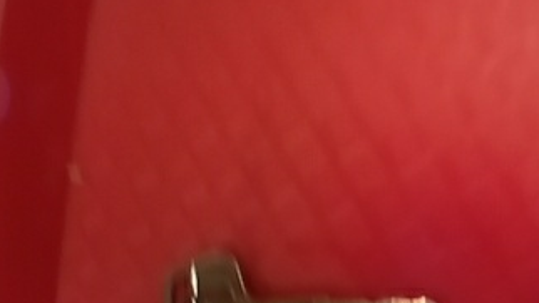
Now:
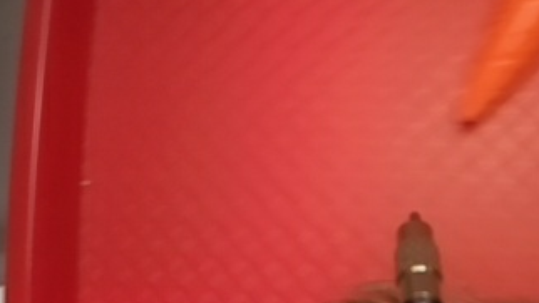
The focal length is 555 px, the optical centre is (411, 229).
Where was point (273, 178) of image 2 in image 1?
[401, 219]
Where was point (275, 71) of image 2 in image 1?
[447, 7]
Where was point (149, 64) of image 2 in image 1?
out of view
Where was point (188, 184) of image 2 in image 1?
[246, 192]
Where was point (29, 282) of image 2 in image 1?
out of view
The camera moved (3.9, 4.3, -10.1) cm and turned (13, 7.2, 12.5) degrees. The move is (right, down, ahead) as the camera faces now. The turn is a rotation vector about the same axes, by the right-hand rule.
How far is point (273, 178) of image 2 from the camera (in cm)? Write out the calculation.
In image 1: (401, 219)
Lens distortion: small
Without the rotation = (401, 219) rotated by (-13, -7.2, -12.5) degrees = (342, 357)
Shift in y = 357 - 178 = 179 px
Pixels from centre = 357 - 229 = 128 px
Depth = (focal length × move down - pixels from centre × move ahead) / shift = (555 × 4.3 - 128 × (-10.1)) / 179 = (2386.5 - (-1292.8)) / 179 = 3679.3 / 179 = 20.6 cm
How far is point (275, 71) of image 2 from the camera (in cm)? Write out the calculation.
In image 1: (447, 7)
Lens distortion: small
Without the rotation = (447, 7) rotated by (-13, -7.2, -12.5) degrees = (344, 147)
Shift in y = 147 - 71 = 76 px
Pixels from centre = 147 - 229 = -82 px
Depth = (focal length × move down - pixels from centre × move ahead) / shift = (555 × 4.3 - (-82) × (-10.1)) / 76 = (2386.5 - 828.2) / 76 = 1558.3 / 76 = 20.5 cm
